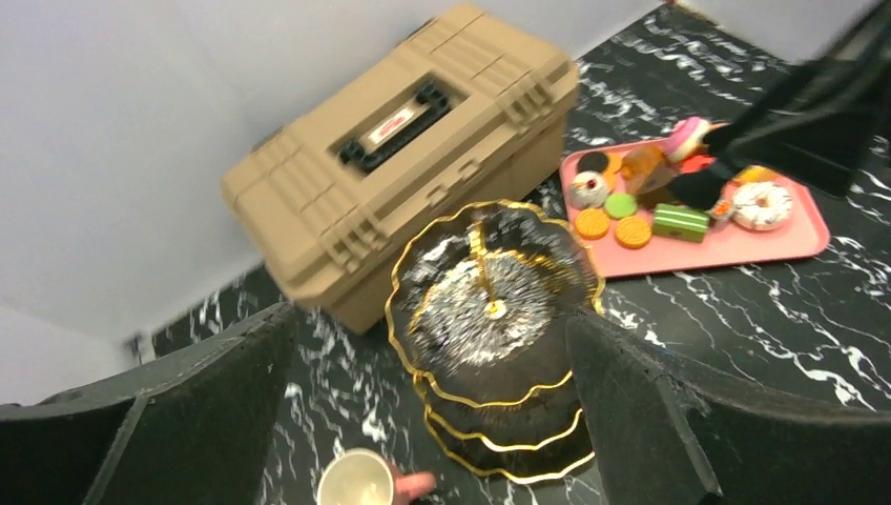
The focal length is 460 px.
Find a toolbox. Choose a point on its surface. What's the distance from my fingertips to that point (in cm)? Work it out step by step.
Where the fingertips would meet: pixel (430, 311), depth ≈ 14.9 cm
Toolbox: pixel (434, 137), depth ≈ 51.6 cm
Forward = object depth − fingertip depth = 51.6 − 14.9 = 36.7 cm
Right of the fingertips ≈ -0.1 cm
Down from the fingertips ≈ -15.3 cm
Total distance = √(forward² + right² + down²) = √(36.7² + (-0.1)² + (-15.3)²) = 39.8 cm
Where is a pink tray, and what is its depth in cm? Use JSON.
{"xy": [731, 246], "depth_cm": 59.1}
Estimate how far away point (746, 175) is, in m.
0.608
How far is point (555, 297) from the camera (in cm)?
33.6
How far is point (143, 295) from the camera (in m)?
0.720
